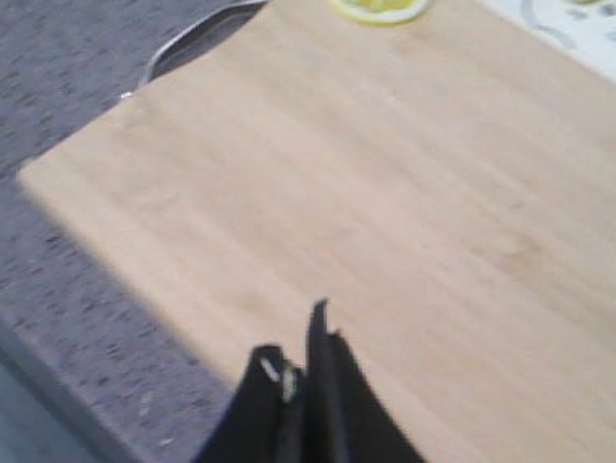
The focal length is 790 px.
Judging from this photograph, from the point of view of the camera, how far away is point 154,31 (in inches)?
16.48

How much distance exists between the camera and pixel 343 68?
1.295 feet

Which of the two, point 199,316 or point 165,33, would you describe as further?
point 165,33

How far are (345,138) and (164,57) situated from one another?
0.356ft

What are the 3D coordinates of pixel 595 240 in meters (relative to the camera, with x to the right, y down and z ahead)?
(0.124, 0.004, 0.349)

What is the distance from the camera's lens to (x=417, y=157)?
367mm

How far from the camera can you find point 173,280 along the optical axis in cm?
32.4

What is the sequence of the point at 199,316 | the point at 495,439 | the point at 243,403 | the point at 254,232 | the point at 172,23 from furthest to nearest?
the point at 172,23
the point at 254,232
the point at 199,316
the point at 495,439
the point at 243,403

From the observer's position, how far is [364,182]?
0.358 metres

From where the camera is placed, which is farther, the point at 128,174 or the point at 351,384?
the point at 128,174

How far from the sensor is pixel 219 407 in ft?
1.031

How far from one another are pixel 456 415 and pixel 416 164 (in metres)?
0.118

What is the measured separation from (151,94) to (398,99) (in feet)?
0.392

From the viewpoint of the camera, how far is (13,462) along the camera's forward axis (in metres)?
1.150

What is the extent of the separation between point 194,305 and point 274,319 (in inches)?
1.27

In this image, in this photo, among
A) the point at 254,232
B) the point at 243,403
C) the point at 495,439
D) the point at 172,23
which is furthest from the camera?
the point at 172,23

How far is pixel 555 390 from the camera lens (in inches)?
12.15

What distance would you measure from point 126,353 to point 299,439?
24.1cm

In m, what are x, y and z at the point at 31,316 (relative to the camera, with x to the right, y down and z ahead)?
(-0.113, 0.035, 0.326)

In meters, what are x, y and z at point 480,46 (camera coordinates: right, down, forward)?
(0.090, -0.096, 0.411)

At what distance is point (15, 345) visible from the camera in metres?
0.335
